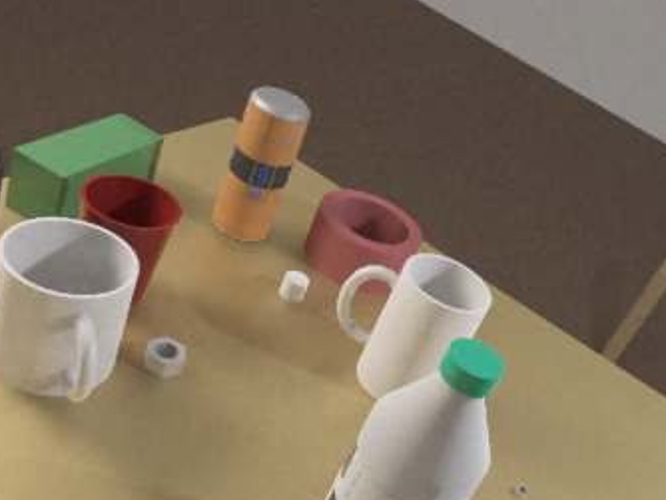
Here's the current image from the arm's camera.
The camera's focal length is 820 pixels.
the cup located at 134,210 to the cap located at 294,285 straight line (m) = 0.14
the cap located at 294,285 camera depth (m) = 0.71
closer to camera (the bottle located at 399,493 vs the nut located at 160,351) = bottle
pixel 40,130 camera range (m) = 2.40
pixel 210,453 depth value (m) = 0.55
more distant of the mug located at 52,321 / the cup located at 134,210 = cup
